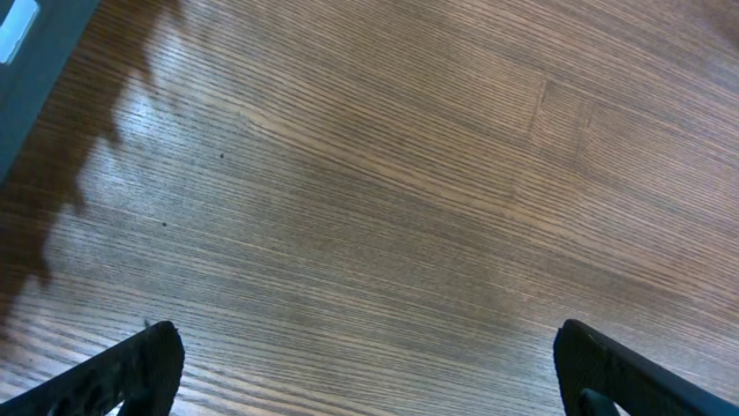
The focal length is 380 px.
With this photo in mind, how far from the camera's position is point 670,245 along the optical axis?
25.1 centimetres

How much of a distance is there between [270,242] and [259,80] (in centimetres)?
8.8

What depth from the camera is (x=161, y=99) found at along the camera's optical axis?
193mm

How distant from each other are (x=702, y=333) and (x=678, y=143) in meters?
0.131

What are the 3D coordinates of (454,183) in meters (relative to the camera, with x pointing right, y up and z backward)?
(0.050, 0.015, -0.223)

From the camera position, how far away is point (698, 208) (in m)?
0.258

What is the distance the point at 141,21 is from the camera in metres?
0.193

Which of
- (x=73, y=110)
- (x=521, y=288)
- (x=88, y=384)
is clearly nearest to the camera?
(x=88, y=384)

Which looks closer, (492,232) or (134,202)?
(134,202)

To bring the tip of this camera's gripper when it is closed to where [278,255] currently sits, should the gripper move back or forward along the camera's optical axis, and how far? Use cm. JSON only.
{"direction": "forward", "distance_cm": 10.6}

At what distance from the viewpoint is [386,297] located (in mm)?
211

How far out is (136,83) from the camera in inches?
7.52

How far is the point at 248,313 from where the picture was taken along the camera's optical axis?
197 mm

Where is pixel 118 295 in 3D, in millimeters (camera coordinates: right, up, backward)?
(-125, -43, -185)

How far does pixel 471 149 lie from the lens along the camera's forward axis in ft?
0.742

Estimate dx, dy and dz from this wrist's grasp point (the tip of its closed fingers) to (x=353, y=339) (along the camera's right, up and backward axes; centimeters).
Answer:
(-0.8, -3.8, -11.2)

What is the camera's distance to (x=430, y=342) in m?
0.215

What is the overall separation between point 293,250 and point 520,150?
15.0cm

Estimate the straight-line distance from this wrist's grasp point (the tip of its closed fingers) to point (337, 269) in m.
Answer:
0.113

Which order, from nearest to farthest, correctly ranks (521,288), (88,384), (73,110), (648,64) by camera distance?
(88,384) < (73,110) < (521,288) < (648,64)

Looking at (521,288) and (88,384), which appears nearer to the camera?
(88,384)

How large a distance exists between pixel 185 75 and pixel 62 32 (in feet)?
0.177

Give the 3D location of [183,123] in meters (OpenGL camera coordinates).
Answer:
(-0.098, 0.045, -0.195)

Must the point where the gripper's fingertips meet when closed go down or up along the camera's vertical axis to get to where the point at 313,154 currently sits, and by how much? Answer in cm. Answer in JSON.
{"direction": "up", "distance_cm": 6.4}

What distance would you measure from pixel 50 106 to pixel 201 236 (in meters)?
0.096

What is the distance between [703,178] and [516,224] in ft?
0.493

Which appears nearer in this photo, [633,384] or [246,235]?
[633,384]
